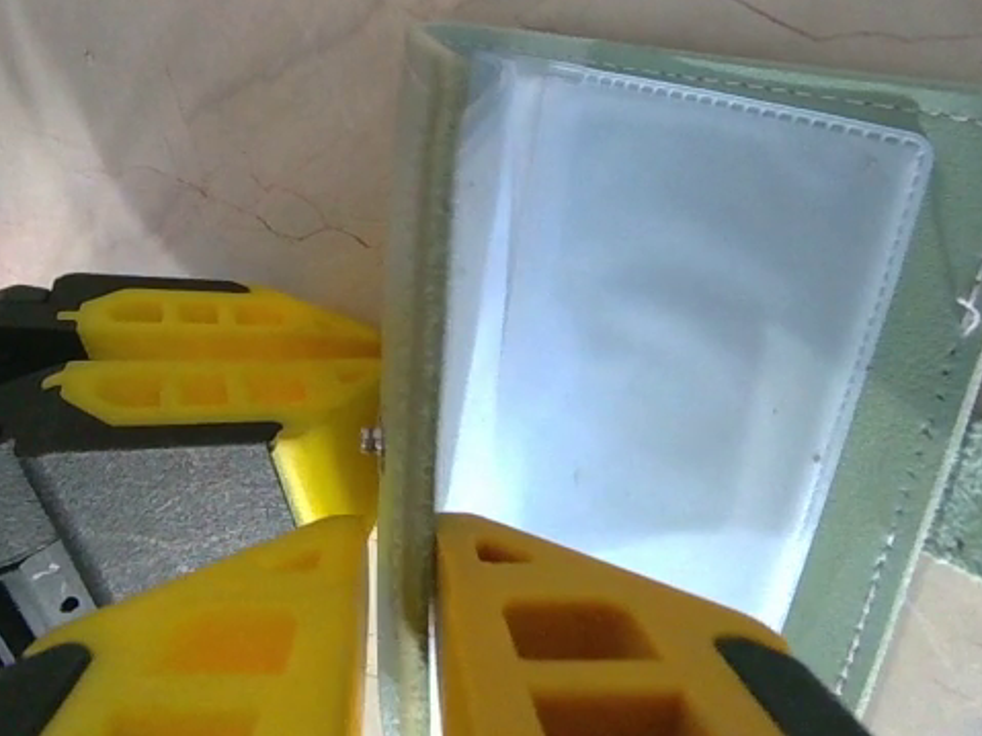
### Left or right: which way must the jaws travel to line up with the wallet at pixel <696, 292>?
Right

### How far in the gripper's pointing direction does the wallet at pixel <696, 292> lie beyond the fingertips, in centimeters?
3.5 cm

